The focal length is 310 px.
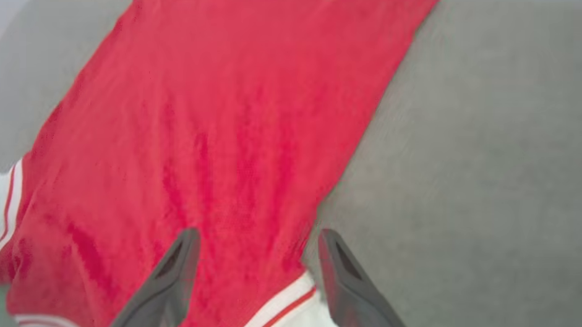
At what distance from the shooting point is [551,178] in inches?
8.11

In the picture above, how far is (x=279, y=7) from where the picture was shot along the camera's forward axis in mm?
319

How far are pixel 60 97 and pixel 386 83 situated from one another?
355 millimetres

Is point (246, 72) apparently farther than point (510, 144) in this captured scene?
Yes

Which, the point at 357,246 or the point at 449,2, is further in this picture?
the point at 449,2

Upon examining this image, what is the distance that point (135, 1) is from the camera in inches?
15.38

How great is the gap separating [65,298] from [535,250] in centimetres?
35.0

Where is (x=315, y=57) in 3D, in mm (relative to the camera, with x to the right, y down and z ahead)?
(20, -92, 280)

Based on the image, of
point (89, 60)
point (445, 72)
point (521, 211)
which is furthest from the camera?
point (89, 60)

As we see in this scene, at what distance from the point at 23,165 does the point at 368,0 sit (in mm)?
395

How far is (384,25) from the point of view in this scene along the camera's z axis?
286 mm

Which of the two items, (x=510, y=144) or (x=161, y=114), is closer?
(x=510, y=144)

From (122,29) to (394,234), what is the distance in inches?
15.10

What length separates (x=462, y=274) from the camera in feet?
0.62

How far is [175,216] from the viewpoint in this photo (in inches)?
9.45

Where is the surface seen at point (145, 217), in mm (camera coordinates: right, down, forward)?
(-123, 46, 244)

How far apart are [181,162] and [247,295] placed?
0.407 feet

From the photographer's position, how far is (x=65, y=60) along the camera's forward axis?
36.8 centimetres

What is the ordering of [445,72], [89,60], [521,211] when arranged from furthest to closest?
[89,60] > [445,72] > [521,211]

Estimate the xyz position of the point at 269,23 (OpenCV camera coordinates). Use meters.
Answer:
(-0.022, -0.136, 0.309)

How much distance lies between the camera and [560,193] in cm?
20.1

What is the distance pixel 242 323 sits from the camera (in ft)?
0.66

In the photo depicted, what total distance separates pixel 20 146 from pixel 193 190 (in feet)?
0.81
